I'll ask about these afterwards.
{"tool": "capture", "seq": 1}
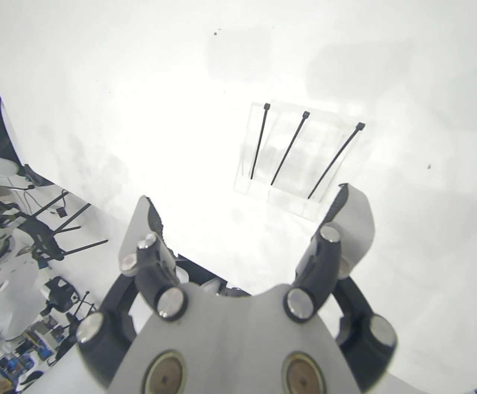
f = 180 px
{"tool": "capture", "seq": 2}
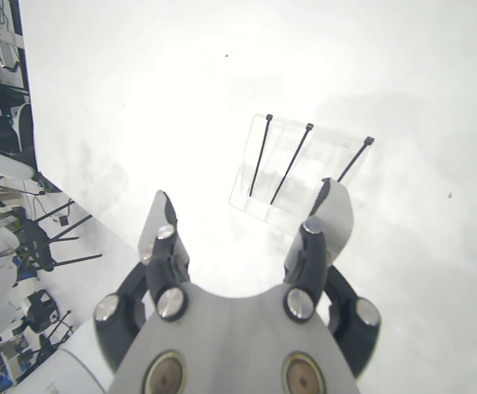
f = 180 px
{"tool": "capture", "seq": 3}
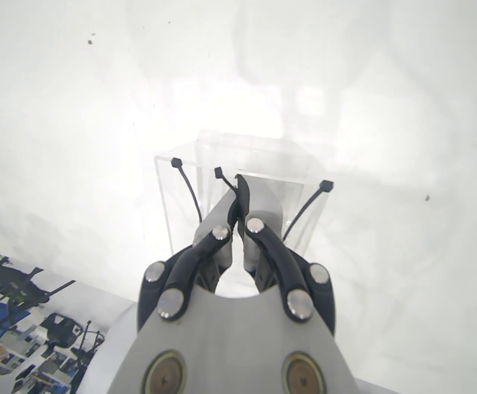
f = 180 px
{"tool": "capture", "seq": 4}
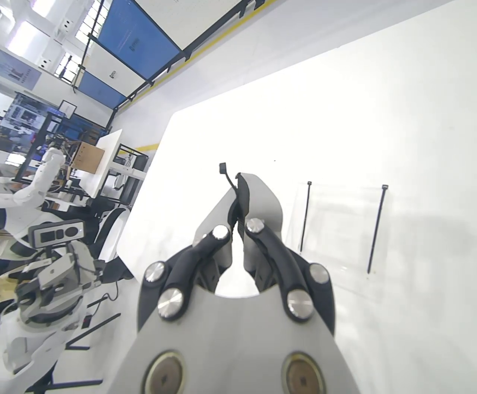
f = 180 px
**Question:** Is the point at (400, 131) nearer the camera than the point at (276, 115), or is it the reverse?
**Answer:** the point at (400, 131)

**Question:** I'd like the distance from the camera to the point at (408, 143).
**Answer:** 0.203 metres

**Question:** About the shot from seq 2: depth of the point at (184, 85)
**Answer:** 0.220 metres

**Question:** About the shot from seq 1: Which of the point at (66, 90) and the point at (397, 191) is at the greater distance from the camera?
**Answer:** the point at (66, 90)

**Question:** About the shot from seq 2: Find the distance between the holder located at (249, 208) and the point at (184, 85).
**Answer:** 0.182 metres

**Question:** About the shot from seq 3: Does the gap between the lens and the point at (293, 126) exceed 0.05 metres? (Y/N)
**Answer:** Y

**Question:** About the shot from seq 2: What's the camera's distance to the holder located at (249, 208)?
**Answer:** 0.214 metres

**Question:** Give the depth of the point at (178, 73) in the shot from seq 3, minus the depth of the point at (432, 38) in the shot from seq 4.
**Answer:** -0.110 metres

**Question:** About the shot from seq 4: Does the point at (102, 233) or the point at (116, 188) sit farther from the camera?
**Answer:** the point at (116, 188)

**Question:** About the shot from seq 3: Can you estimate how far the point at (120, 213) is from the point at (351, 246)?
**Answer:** 0.236 metres

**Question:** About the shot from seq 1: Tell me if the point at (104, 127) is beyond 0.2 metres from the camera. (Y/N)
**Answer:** Y

